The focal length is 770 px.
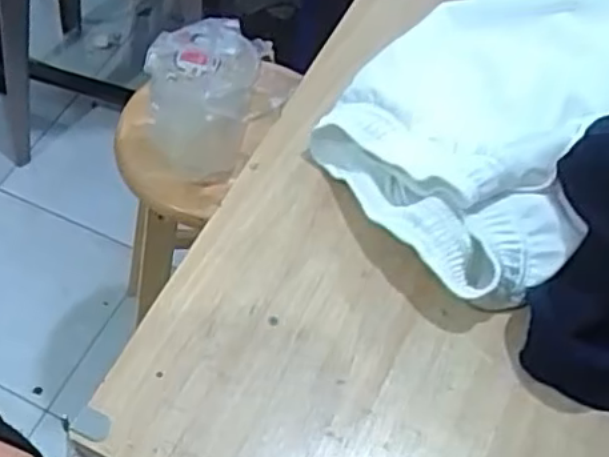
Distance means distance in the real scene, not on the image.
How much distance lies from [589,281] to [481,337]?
84mm

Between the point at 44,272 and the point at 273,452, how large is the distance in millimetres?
1267

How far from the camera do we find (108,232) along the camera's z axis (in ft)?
5.507

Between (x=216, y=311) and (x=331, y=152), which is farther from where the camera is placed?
(x=331, y=152)

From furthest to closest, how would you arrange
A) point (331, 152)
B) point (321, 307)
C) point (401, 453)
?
point (331, 152), point (321, 307), point (401, 453)

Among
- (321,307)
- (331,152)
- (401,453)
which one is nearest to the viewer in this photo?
(401,453)

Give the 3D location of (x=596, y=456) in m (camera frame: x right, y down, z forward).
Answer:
(0.198, 0.162, 0.589)

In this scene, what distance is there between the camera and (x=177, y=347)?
1.930 ft

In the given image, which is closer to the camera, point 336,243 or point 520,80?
point 336,243

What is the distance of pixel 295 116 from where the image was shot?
75.8cm

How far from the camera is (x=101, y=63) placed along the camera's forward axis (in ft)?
7.336

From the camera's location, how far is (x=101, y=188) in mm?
1725

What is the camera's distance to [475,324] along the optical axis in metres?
0.646

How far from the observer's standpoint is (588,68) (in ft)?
2.584

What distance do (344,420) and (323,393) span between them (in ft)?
0.083

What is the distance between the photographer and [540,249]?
64.9cm

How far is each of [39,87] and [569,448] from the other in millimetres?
1680

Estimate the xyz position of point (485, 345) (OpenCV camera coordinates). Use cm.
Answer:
(13.4, 9.2, 63.5)

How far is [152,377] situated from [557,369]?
0.970ft

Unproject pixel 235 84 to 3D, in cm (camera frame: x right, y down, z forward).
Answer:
(-8.1, -15.9, 87.7)

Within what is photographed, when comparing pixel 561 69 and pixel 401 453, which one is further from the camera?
pixel 561 69

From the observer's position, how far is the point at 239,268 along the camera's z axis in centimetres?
64.2

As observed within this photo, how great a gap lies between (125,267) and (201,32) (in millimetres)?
821
